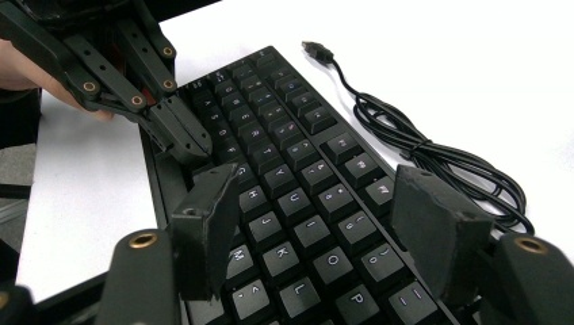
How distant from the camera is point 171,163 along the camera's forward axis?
0.627 ft

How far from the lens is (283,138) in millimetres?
182

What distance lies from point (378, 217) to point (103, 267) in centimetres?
15.9

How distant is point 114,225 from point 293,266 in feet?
0.420

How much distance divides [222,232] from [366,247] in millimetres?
80

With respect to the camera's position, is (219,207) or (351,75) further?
(351,75)

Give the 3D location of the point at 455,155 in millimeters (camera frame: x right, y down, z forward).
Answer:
(95, -4, 165)

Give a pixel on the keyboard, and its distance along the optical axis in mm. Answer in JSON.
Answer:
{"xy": [298, 168], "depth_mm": 170}

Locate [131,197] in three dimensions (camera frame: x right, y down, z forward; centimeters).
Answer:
(-10.7, 2.4, 20.2)

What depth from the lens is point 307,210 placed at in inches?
5.92

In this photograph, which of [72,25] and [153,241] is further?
[72,25]

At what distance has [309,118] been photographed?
18.8 centimetres

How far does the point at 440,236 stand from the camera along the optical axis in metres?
0.072

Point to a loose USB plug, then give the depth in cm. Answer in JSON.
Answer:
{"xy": [316, 48], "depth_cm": 26.2}

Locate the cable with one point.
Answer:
(432,153)

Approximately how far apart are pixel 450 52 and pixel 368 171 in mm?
156

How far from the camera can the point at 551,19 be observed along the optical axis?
243 mm

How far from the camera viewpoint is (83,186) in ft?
0.712

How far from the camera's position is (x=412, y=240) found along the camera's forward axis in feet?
0.285

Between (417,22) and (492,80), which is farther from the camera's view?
(417,22)
